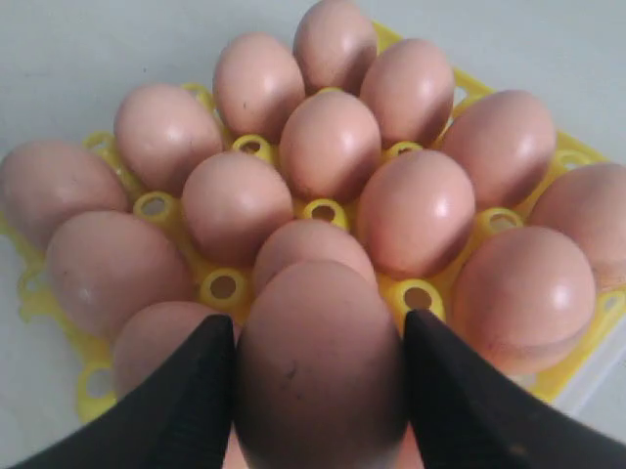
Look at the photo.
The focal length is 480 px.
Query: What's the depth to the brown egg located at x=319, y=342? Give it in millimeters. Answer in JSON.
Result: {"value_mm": 95}
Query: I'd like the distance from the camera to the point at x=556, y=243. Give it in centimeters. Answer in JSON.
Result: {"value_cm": 14.7}
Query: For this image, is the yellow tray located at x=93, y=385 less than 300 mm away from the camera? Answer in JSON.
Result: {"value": true}
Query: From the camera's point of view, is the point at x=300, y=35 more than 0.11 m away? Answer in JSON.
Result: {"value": true}
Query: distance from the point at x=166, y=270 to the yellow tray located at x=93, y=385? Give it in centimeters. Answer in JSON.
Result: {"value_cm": 4.2}
